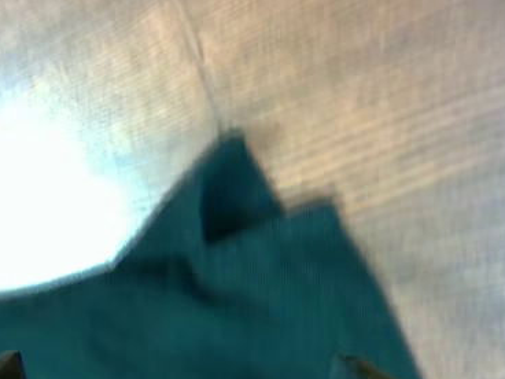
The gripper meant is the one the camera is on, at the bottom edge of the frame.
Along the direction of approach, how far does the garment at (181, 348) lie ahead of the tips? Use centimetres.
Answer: 7.0
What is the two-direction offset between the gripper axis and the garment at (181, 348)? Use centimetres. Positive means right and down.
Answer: (-0.3, 5.4)
